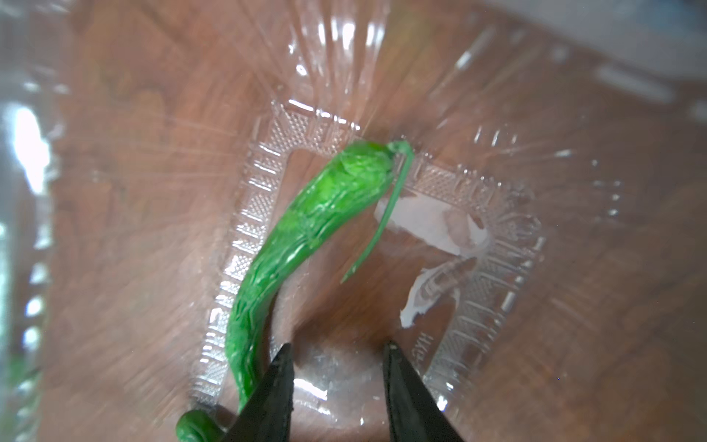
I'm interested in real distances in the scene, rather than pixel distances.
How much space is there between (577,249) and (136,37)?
15.6 centimetres

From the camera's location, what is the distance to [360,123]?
0.078 m

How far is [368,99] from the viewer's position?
0.077 metres

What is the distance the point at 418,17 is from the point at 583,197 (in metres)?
0.075

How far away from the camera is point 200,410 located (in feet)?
0.336

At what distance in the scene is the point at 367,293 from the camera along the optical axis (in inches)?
3.53

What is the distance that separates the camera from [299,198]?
3.13 inches

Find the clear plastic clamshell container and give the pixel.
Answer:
(508, 267)

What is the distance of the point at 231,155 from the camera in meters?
0.081

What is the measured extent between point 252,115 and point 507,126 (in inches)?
3.16

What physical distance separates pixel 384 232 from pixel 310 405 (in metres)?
0.073

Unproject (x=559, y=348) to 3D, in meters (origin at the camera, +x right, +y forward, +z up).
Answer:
(0.079, 0.092, -0.045)

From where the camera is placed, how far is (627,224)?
8.2cm

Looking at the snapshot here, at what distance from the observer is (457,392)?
0.318 ft

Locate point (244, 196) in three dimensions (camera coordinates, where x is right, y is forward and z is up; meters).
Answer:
(-0.034, 0.084, 0.007)
